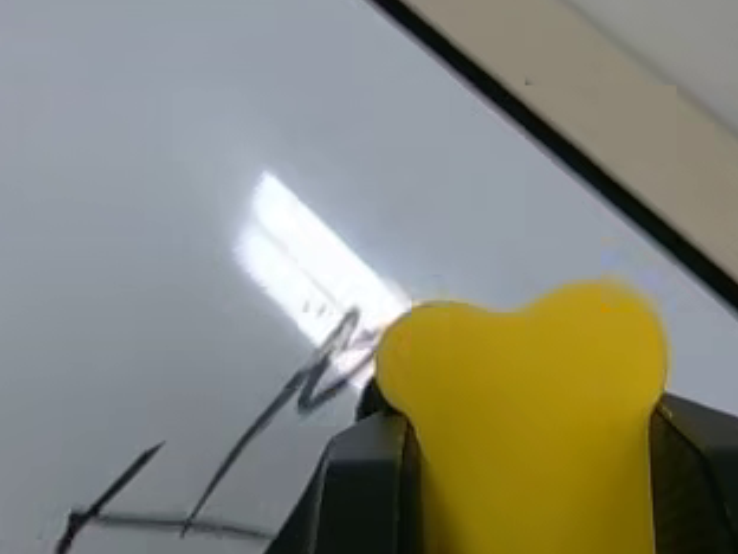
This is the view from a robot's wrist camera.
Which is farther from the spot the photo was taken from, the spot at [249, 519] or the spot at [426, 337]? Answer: The spot at [249, 519].
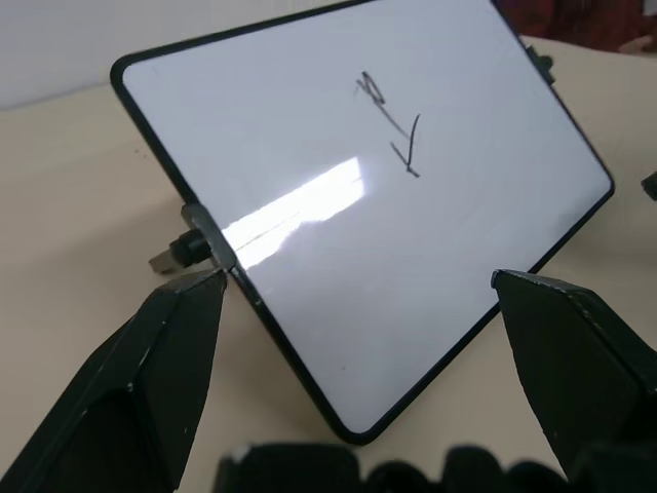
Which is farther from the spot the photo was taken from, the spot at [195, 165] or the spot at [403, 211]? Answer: The spot at [403, 211].
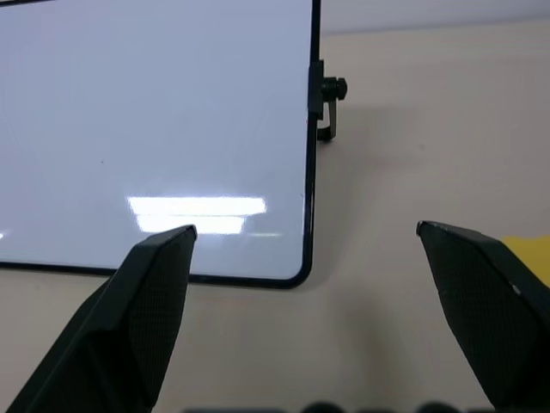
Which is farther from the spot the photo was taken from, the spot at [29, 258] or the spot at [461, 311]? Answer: The spot at [29, 258].
